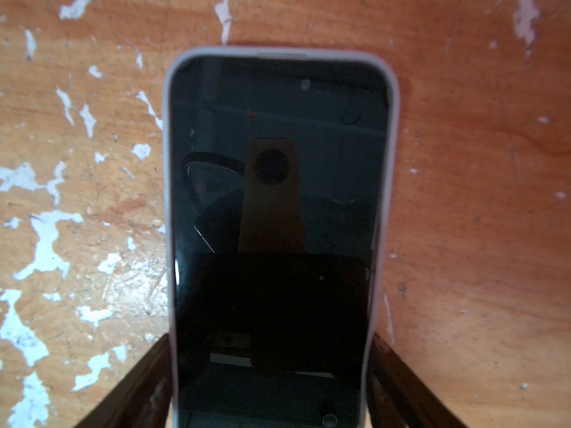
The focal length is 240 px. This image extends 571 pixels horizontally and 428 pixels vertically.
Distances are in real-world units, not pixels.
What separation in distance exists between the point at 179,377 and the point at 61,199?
0.078 meters

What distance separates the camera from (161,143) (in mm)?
86

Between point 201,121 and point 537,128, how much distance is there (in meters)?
0.120

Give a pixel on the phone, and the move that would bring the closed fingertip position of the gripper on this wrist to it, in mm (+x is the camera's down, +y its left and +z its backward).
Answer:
[277, 222], offset (-45, -4, 11)

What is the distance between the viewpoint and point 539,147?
93mm

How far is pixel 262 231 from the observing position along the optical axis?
84 mm

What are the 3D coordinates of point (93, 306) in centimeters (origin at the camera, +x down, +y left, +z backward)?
(3.6, 7.9, -9.5)

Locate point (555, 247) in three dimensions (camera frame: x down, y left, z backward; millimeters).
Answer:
(12, -103, -100)

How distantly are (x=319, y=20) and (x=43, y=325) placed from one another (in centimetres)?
15.6

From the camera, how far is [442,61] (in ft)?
0.284

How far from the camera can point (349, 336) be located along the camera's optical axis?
0.089 m

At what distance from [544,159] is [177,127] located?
133 millimetres

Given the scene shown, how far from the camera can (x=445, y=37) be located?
85 millimetres

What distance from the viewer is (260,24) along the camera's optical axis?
0.081 meters

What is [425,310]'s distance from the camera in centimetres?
10.1

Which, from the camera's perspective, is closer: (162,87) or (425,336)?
(162,87)
